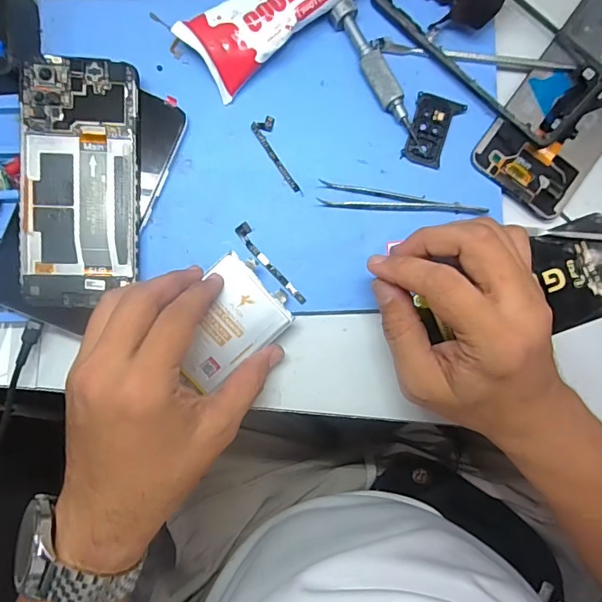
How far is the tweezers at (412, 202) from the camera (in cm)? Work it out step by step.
Edge pixels: (320, 185), (487, 214)
Real span across the view ≈ 11.4 cm
Apparent span = √((487 - 320)² + (214 - 185)²) = 169 px
Focal length ≈ 460 px
Depth = focal length · real span / apparent span = 460 · 11.4 / 169 = 31.0 cm
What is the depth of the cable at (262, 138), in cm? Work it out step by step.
Edge pixels: (266, 116), (295, 193)
Real span across the view ≈ 5.6 cm
Apparent span = √((295 - 266)² + (193 - 116)²) = 82 px
Depth = focal length · real span / apparent span = 460 · 5.6 / 82 = 31.4 cm
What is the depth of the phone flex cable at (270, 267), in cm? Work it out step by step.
Edge pixels: (239, 224), (300, 304)
Real span across the view ≈ 6.8 cm
Apparent span = √((300 - 239)² + (304 - 224)²) = 101 px
Depth = focal length · real span / apparent span = 460 · 6.8 / 101 = 31.0 cm
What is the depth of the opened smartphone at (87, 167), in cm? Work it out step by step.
Edge pixels: (81, 57), (79, 308)
Real span across the view ≈ 16.0 cm
Apparent span = √((81 - 79)² + (308 - 57)²) = 251 px
Depth = focal length · real span / apparent span = 460 · 16.0 / 251 = 29.3 cm
